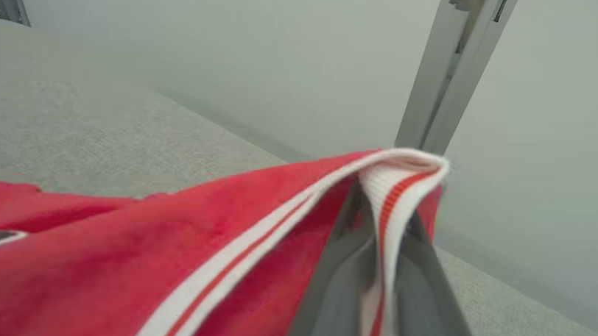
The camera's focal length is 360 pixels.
### What distance is pixel (160, 61) from the camera at (meters)?
0.760 meters

### From the camera, how far is pixel (148, 33) (meters)?
0.738 meters

### Could you work out the distance between pixel (560, 215) and pixel (531, 309) (meters)?
0.275 meters

### How much greater is the camera distance to pixel (560, 215) than to pixel (115, 157) (meters)?
0.140 meters

